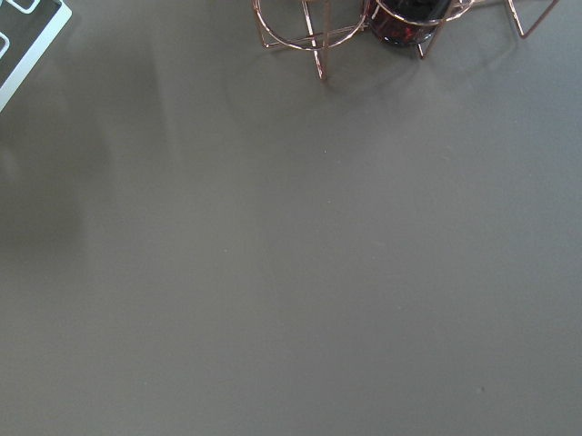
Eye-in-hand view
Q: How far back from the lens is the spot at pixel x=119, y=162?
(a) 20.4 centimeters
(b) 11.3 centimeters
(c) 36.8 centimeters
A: (c)
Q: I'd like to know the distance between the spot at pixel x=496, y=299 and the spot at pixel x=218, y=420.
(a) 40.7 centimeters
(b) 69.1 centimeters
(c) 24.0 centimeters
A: (c)
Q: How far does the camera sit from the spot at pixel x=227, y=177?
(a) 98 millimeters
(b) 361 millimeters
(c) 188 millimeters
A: (b)
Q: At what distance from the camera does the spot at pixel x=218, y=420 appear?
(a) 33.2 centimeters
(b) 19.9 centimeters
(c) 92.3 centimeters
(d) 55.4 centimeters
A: (a)
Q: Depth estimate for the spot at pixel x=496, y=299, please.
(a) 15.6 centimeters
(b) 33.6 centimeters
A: (b)
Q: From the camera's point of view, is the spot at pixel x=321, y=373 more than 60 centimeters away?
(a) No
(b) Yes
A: (a)
